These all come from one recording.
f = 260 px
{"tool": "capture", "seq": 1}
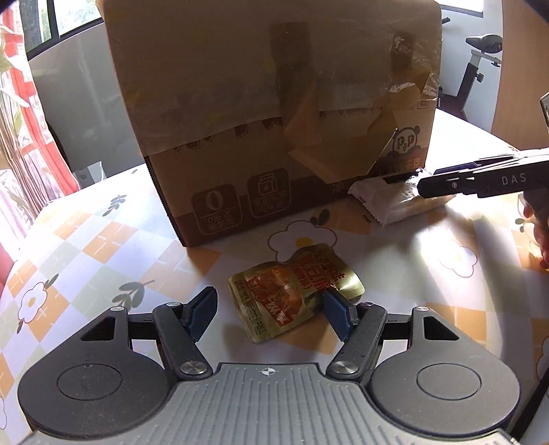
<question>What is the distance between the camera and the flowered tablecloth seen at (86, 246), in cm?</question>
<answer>24.1 centimetres</answer>
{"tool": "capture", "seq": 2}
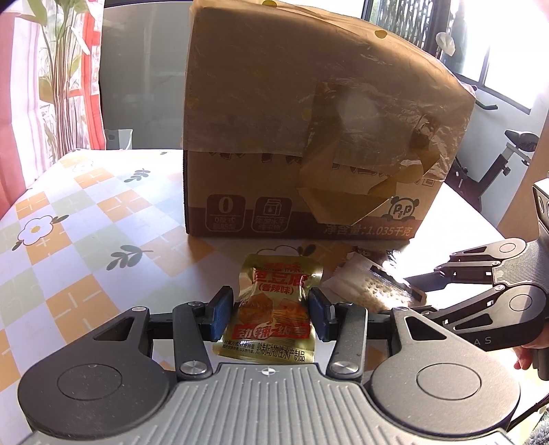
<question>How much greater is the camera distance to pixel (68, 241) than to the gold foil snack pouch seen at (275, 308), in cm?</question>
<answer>7.8 centimetres</answer>
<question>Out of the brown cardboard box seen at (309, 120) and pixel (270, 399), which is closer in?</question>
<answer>Pixel (270, 399)</answer>
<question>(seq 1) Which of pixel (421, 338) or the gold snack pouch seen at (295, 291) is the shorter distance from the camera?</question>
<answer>Pixel (421, 338)</answer>
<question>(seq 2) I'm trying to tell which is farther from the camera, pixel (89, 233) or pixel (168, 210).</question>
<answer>Pixel (168, 210)</answer>
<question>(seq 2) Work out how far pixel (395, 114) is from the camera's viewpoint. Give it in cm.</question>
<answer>19.5 centimetres</answer>
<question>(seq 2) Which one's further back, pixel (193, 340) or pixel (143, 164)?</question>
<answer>Pixel (143, 164)</answer>
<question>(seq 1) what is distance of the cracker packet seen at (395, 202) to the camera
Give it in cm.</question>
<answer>19.8 centimetres</answer>
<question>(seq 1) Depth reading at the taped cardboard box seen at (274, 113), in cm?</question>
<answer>16.7 centimetres</answer>
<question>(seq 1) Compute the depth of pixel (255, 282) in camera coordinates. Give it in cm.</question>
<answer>15.7 centimetres</answer>
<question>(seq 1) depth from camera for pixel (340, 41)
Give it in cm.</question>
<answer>14.3 centimetres</answer>
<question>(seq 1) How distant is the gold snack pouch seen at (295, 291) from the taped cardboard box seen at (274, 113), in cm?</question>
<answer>12.1 centimetres</answer>
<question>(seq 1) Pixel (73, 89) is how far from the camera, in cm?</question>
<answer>83.9 centimetres</answer>
